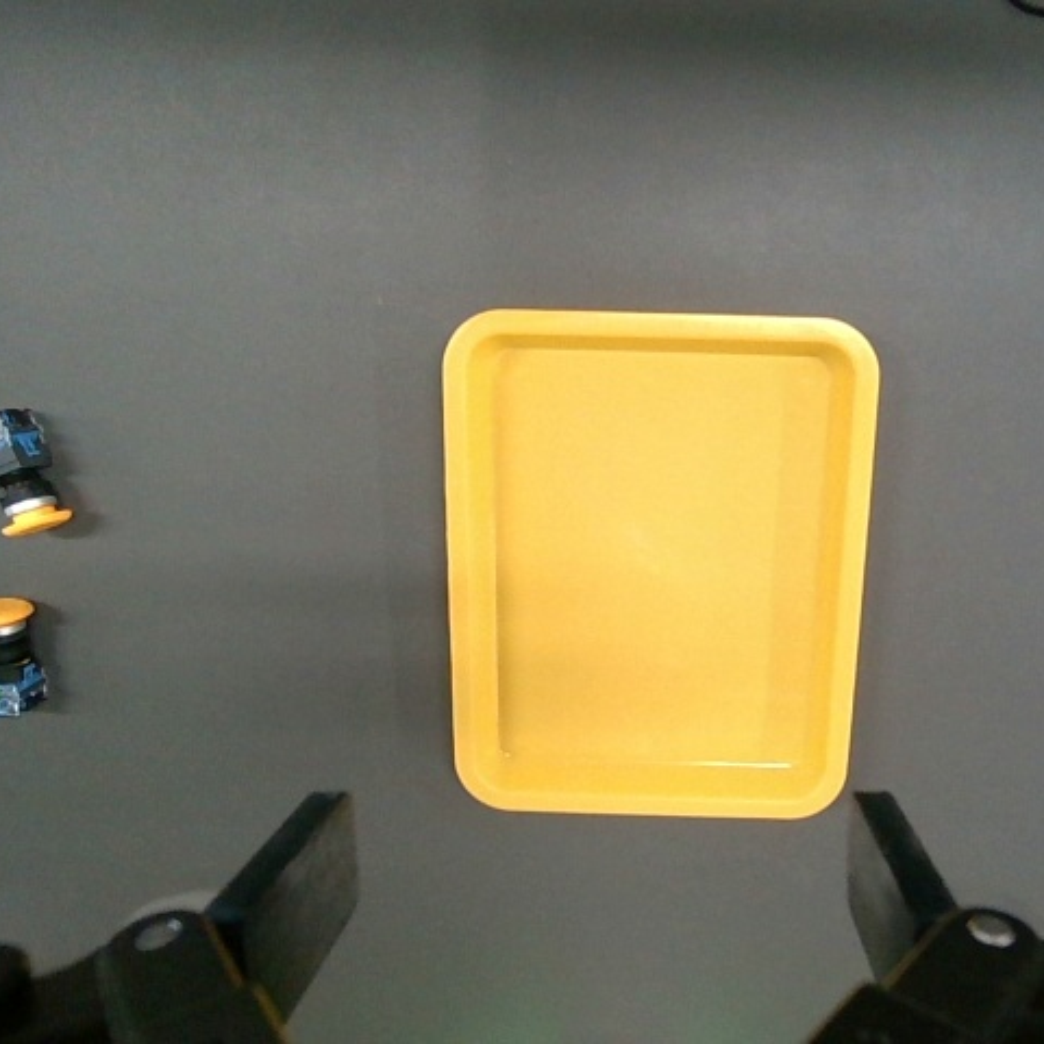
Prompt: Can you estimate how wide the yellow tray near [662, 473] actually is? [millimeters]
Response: 262 millimeters.

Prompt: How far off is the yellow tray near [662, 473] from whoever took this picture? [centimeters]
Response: 54.9 centimeters.

